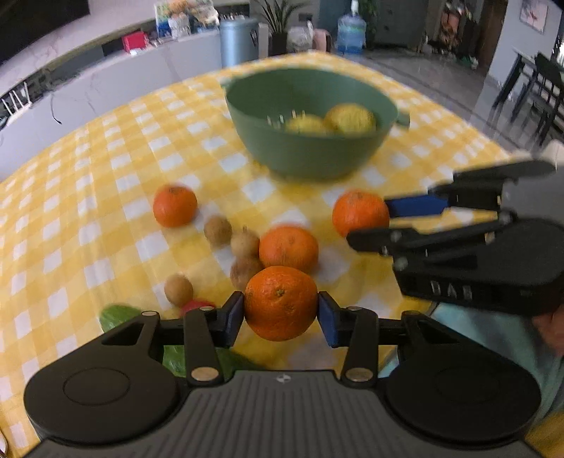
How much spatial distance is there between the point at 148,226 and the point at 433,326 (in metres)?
0.252

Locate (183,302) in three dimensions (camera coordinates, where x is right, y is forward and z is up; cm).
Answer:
(-7.7, 18.7, -5.1)

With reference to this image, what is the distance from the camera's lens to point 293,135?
208mm

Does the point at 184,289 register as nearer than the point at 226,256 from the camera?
Yes

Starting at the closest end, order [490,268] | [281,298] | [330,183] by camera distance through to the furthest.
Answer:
[490,268] < [281,298] < [330,183]

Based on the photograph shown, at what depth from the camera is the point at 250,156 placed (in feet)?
1.006

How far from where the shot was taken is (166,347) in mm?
140

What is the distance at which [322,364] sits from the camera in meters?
0.173

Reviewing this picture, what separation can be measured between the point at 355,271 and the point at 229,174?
172mm

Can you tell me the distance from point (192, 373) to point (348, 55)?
2614 mm

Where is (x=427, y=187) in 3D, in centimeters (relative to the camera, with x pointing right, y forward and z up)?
(18.1, 29.2, 6.0)

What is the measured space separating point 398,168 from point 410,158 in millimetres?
39

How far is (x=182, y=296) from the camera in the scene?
187mm

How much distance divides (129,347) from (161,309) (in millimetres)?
139

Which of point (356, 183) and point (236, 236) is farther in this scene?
point (356, 183)

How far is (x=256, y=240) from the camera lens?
21.1 centimetres

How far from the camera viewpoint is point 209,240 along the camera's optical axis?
0.728 ft

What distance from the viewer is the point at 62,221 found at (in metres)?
0.241

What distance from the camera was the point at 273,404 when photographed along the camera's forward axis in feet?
0.164

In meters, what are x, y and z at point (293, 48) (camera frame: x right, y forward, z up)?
(0.081, 1.767, 1.545)

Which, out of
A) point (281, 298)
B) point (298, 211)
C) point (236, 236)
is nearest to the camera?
point (281, 298)

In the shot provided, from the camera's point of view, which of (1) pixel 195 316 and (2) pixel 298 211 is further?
(2) pixel 298 211

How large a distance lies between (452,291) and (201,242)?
203mm
